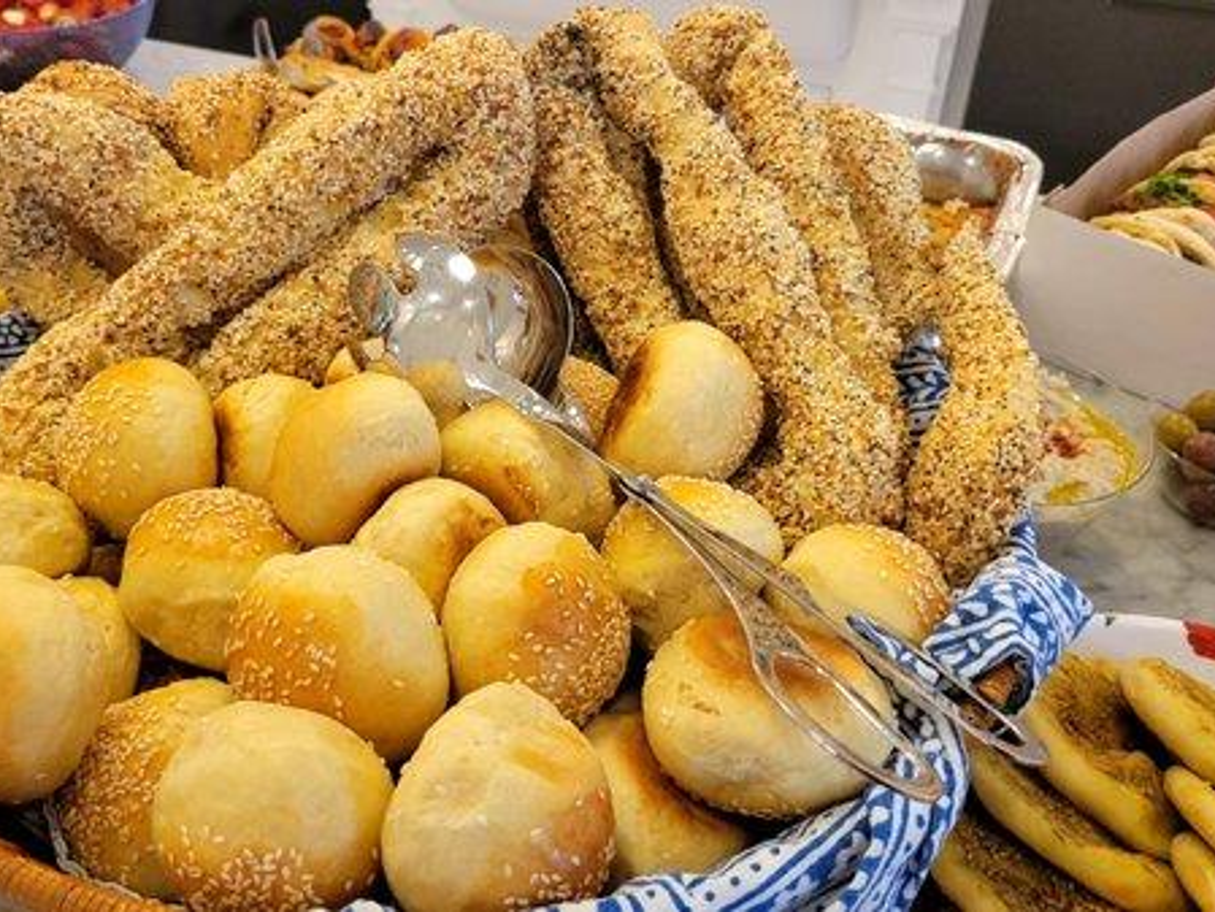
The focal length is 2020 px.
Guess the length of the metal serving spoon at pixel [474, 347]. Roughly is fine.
Around 287 mm.
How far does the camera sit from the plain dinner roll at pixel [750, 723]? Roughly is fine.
Around 575 mm.
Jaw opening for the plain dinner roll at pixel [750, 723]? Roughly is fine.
Around 72 mm.
